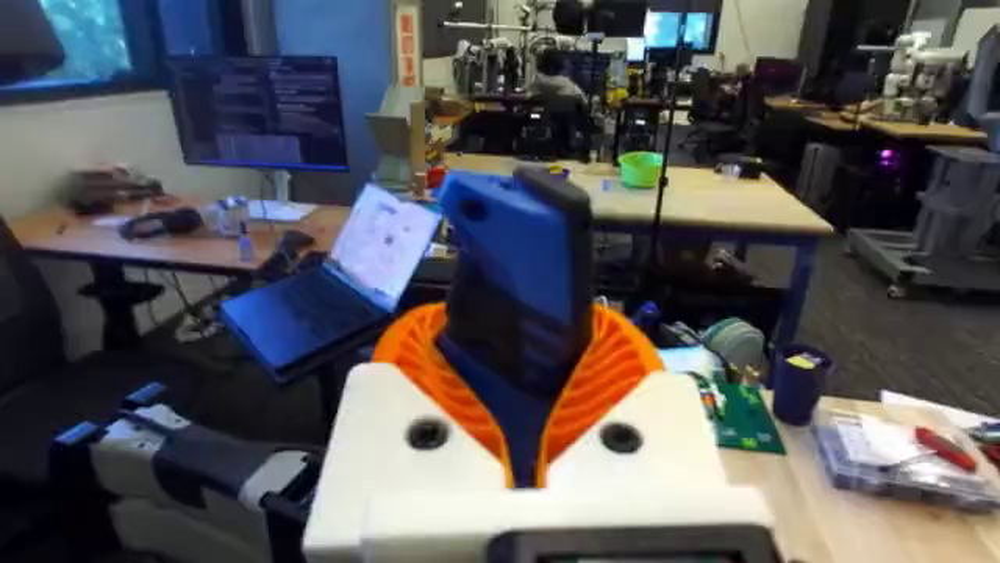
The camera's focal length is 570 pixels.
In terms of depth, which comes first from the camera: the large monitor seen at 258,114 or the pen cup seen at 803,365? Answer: pen cup
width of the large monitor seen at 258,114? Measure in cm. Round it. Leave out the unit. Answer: 35
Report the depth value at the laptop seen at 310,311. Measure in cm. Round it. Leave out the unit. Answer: 111
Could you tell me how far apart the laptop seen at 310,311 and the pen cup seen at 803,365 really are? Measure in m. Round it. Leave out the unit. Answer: 0.86
